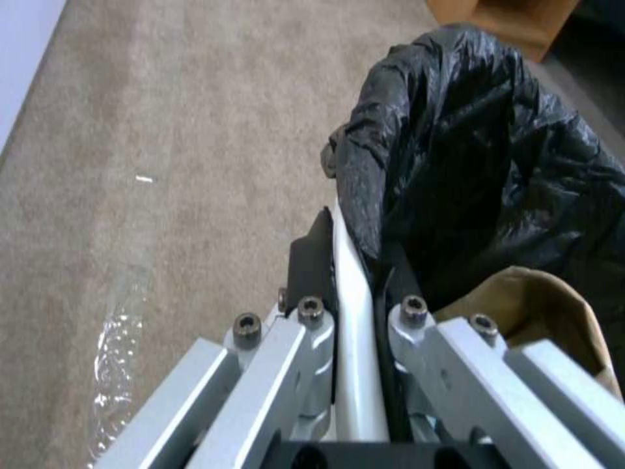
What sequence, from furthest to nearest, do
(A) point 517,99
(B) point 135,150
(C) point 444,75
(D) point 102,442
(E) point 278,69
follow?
(E) point 278,69
(B) point 135,150
(D) point 102,442
(A) point 517,99
(C) point 444,75

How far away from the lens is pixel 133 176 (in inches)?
20.74

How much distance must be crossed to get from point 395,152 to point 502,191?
0.325 feet

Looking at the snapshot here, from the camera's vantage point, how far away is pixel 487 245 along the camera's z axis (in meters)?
0.21

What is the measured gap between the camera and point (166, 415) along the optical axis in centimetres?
6.6

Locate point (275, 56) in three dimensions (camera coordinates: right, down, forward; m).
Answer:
(-0.089, -0.334, 0.791)

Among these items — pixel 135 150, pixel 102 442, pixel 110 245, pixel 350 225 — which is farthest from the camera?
pixel 135 150

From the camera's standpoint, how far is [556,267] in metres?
0.20

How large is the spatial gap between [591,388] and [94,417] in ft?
1.48

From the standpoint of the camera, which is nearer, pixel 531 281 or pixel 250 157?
pixel 531 281

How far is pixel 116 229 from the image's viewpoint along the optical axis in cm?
47.6

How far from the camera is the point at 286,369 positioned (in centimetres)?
7.3

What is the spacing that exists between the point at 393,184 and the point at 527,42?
51.68 inches

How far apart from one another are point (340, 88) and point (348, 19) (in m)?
0.30

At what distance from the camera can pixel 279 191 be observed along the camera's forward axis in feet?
1.92

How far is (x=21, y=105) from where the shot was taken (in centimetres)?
51.8

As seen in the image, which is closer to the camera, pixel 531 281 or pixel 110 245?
pixel 531 281

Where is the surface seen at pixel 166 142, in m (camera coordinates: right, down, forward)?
(-0.264, -0.126, 0.577)

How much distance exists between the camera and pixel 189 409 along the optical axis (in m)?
0.07

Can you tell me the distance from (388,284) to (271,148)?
0.56 m

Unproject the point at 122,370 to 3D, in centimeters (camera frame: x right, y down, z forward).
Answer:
(-23.6, 12.8, 39.1)

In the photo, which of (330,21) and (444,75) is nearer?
(444,75)

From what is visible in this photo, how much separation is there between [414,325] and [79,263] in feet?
1.63
